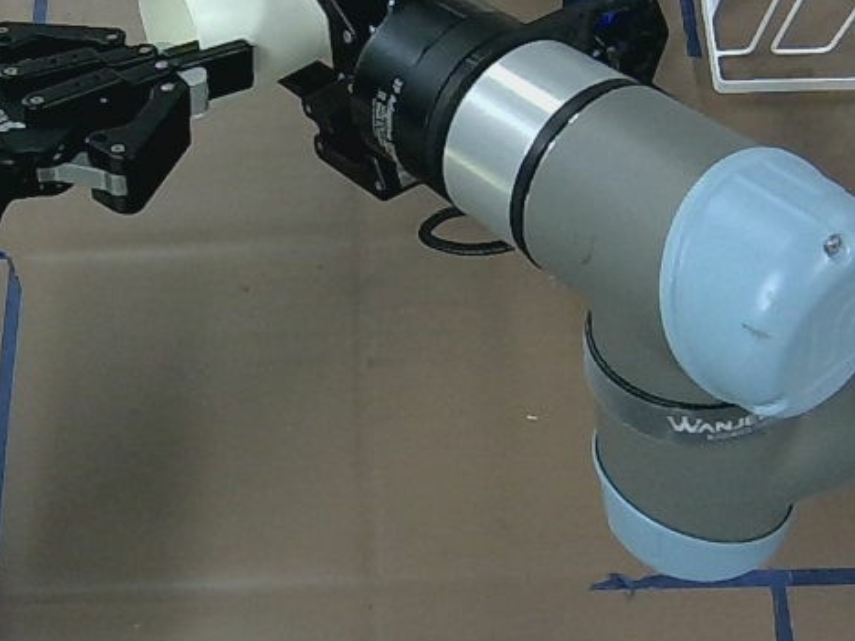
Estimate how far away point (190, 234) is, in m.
0.889
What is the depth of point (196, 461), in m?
0.826
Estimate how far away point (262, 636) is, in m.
0.776
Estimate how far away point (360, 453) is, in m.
0.823
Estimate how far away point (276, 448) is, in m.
0.829
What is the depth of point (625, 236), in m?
0.411
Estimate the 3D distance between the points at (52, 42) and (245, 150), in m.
0.374
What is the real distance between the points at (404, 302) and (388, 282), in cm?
1.8
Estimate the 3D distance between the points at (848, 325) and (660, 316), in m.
0.058
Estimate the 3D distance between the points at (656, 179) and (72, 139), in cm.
22.1
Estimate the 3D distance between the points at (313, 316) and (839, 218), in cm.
51.1
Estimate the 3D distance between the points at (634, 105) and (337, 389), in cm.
44.2
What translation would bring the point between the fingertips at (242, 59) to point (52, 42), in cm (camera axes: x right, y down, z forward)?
-8.0, -0.5, -1.5
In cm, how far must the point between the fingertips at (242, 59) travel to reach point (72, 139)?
10.2
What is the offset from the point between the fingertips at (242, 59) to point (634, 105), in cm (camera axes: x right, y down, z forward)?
14.3, 3.6, -12.8
